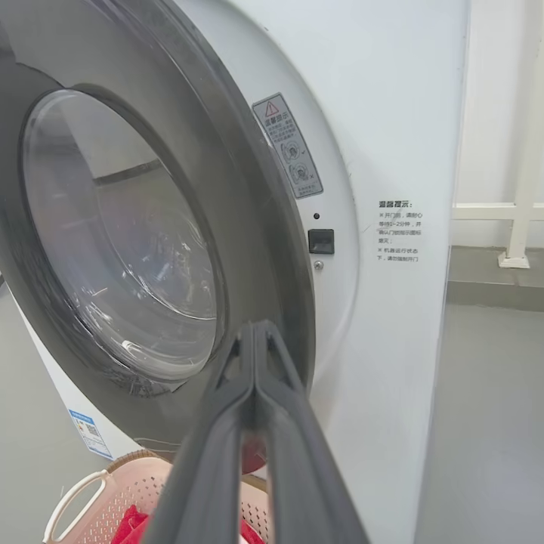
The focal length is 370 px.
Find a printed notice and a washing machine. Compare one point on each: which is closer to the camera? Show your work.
Printed notice: at (397, 217), depth ≈ 27.0 cm
Washing machine: at (206, 140), depth ≈ 19.5 cm
Compare the depths: 19.5 < 27.0
Answer: washing machine
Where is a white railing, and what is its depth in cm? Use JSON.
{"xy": [522, 210], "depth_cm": 101.0}
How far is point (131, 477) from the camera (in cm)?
57.6
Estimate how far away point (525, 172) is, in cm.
97.1
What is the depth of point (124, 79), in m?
0.216
